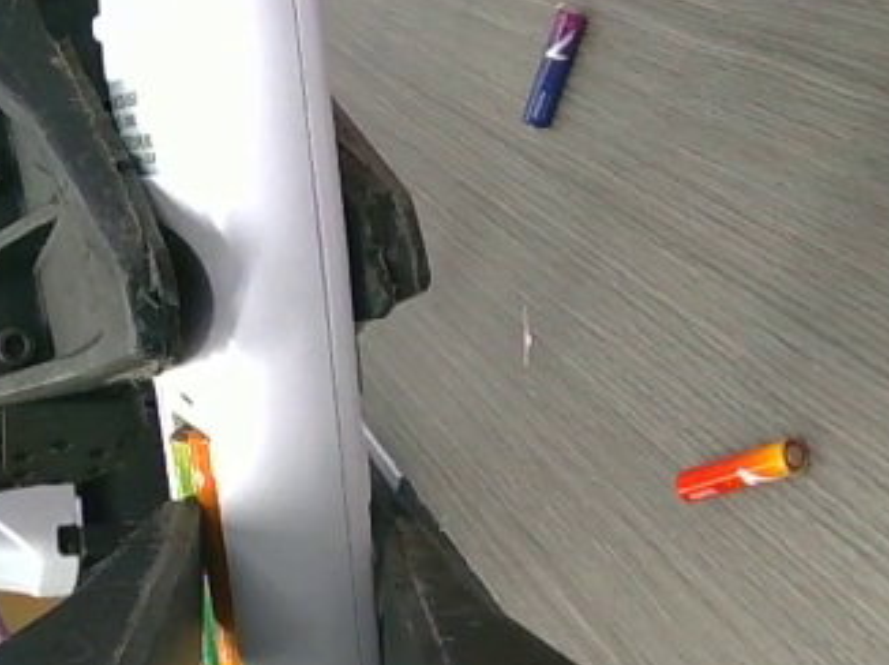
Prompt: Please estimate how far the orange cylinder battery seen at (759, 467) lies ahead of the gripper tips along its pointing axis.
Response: about 9.5 cm

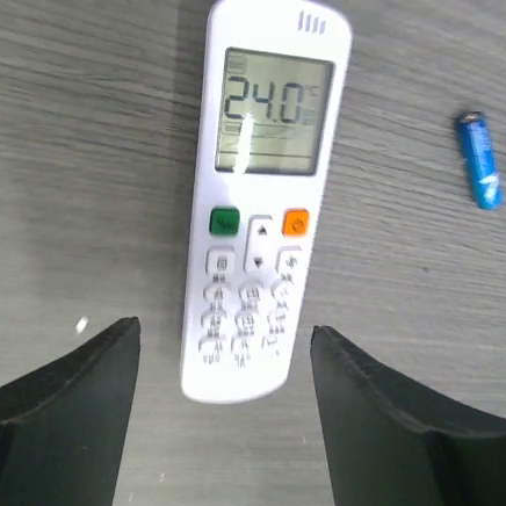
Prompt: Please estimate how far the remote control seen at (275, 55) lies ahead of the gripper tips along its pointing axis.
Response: about 5.6 cm

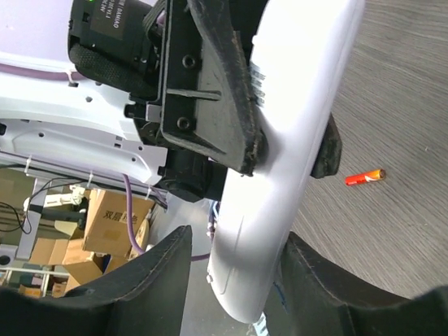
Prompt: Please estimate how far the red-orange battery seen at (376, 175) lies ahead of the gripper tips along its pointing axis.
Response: about 13.5 cm

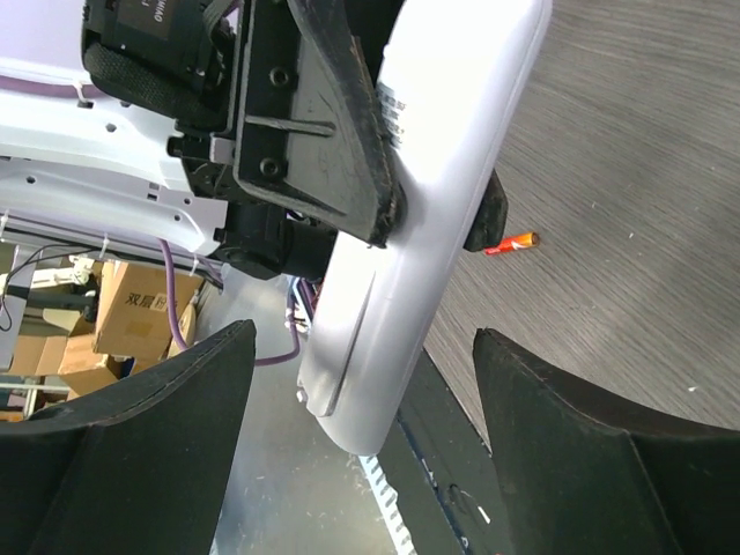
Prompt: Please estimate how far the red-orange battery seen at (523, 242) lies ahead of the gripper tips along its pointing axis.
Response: about 14.8 cm

